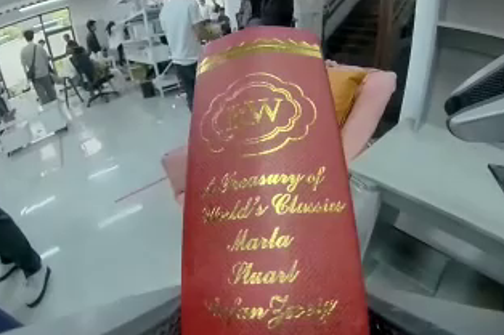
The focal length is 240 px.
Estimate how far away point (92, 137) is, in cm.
270.4
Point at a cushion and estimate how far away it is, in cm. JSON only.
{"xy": [347, 80], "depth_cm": 76.0}
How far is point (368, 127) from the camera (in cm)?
73.4
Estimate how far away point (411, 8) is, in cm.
373.5
